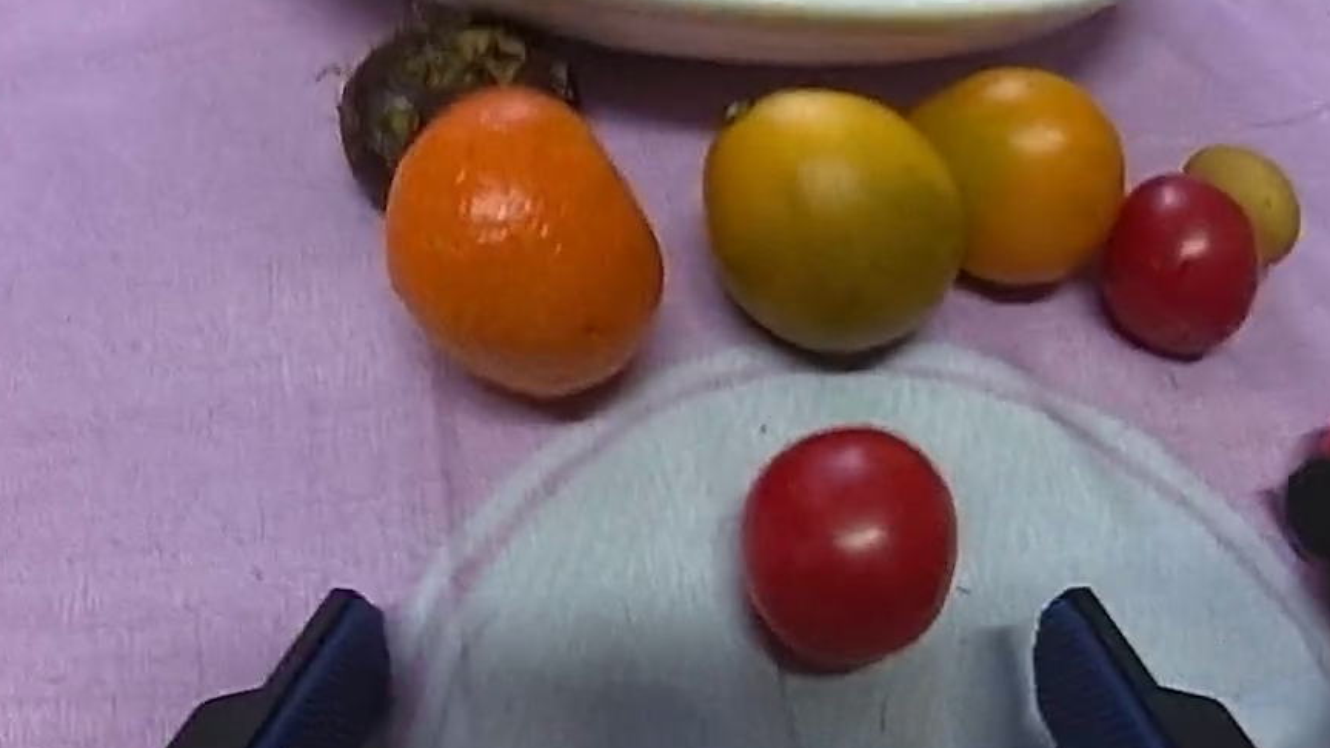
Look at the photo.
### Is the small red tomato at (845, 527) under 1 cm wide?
No

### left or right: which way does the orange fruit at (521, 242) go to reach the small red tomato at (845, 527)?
Right

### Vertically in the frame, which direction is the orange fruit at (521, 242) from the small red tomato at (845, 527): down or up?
Up

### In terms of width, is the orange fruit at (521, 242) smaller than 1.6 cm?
No

